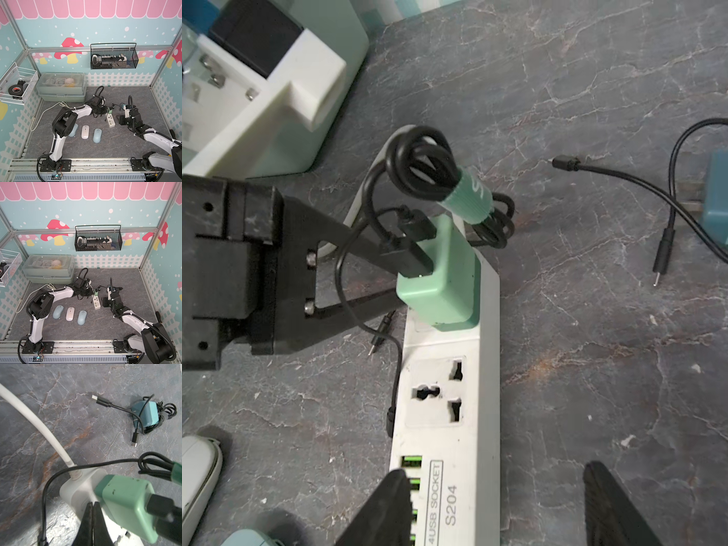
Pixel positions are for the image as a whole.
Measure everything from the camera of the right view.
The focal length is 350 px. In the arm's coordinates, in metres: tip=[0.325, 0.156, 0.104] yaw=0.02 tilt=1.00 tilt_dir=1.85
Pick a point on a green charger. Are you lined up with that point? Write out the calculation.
Green charger: at (440, 291)
Going straight down, the gripper lands at: (563, 500)
Gap right in the image ≈ -0.034 m
Gap up in the image ≈ 0.077 m
Image right, in the arm's axes = (cos(yaw), sin(yaw)) = (cos(0.02), sin(0.02)) = (1.000, 0.020)
Image up, in the arm's axes = (-sin(yaw), cos(yaw)) = (-0.020, 1.000)
Move = gap right × image right + gap up × image up = -0.034 × (1.000, 0.020) + 0.077 × (-0.020, 1.000) = (-0.036, 0.076) m
Goal = tip + move = (0.325, 0.156) + (-0.036, 0.076) = (0.289, 0.232) m
Length of the move = √((-0.036)² + 0.076²) = 0.084 m
Lined up (within 0.02 m)? 0.084 ≥ 0.02, so no
